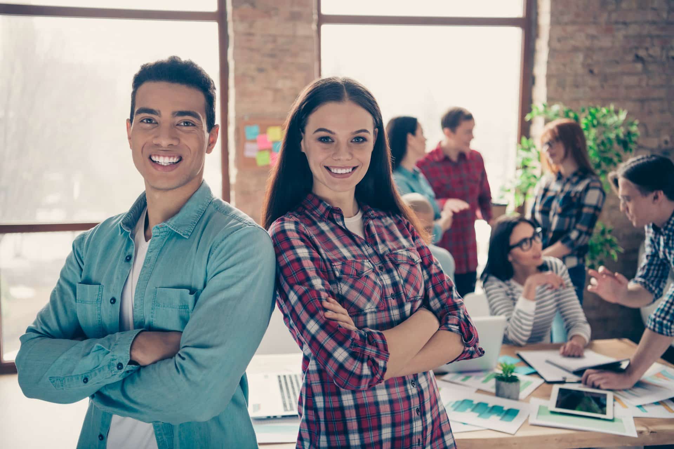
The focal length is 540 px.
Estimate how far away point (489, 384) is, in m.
1.938
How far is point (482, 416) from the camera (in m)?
1.708
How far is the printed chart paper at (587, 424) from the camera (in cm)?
164.1
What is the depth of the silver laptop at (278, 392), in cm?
180.0
